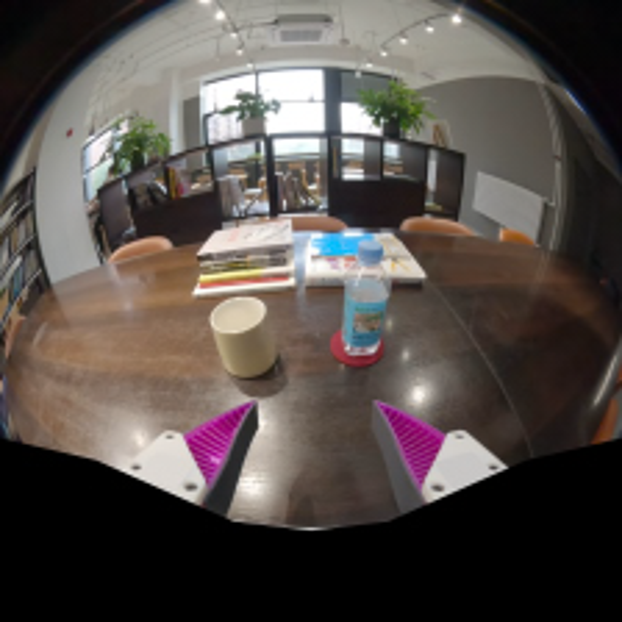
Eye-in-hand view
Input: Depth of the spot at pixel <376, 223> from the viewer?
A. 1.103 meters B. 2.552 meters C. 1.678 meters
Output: C
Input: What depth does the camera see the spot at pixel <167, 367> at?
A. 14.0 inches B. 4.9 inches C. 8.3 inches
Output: A
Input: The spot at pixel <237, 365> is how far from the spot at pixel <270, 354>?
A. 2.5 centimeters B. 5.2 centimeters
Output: B
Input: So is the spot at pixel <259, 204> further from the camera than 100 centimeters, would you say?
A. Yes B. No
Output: A
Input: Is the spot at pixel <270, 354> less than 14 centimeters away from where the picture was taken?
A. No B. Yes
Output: A
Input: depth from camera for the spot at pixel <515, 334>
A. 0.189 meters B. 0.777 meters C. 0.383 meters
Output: C
